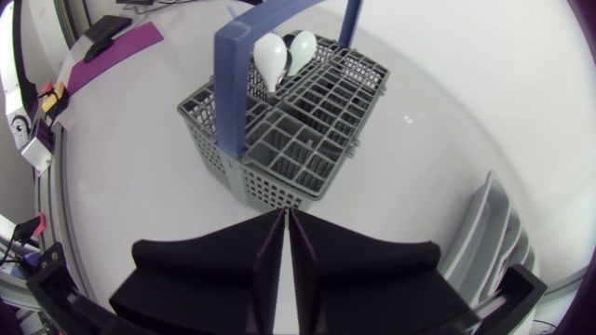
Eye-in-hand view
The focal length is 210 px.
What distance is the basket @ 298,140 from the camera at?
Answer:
roughly 16.1 centimetres
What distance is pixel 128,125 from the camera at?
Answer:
roughly 29.3 centimetres
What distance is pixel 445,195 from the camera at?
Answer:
roughly 29.2 centimetres
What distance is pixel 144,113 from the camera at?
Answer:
roughly 31.0 centimetres
